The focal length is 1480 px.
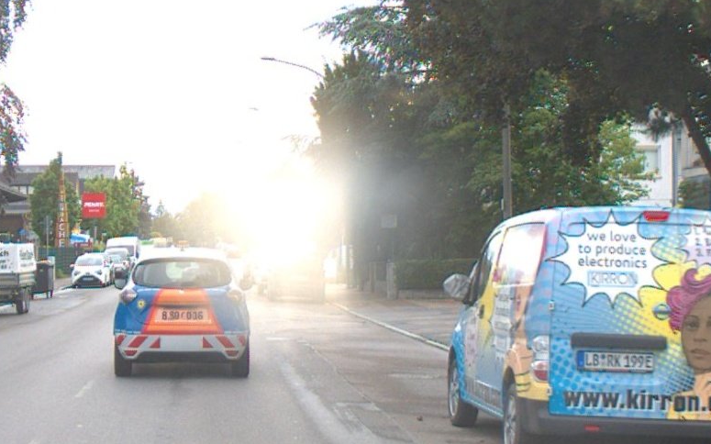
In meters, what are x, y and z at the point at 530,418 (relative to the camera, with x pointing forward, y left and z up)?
(10.51, -1.22, -1.32)

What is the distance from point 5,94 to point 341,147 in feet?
39.1

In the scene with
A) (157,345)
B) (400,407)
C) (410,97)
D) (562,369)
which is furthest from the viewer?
(410,97)

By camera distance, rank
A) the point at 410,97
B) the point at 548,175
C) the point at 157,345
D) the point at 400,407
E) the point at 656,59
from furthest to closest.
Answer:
the point at 410,97, the point at 548,175, the point at 656,59, the point at 157,345, the point at 400,407

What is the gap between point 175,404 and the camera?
14.6 meters

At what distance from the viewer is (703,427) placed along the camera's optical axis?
10.2 metres

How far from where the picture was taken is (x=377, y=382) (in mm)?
17191

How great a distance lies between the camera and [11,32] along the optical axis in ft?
149

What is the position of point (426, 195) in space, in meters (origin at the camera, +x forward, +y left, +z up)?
(49.27, -2.30, 0.83)

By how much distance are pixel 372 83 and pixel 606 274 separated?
128ft

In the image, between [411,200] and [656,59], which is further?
[411,200]

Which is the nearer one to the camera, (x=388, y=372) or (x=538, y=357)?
(x=538, y=357)

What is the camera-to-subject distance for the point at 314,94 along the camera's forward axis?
5643cm

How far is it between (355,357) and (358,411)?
705 cm

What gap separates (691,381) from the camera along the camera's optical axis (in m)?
10.3

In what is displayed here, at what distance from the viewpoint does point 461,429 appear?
12865 mm

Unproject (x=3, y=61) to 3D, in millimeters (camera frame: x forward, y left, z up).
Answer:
(46589, 11233, 4873)

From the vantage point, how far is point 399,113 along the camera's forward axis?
178 feet

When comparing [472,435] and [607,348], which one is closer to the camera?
[607,348]

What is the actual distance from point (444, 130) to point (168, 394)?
106 ft

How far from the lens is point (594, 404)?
10.3 m

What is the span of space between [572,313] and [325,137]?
40.9 metres

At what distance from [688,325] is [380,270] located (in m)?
43.3
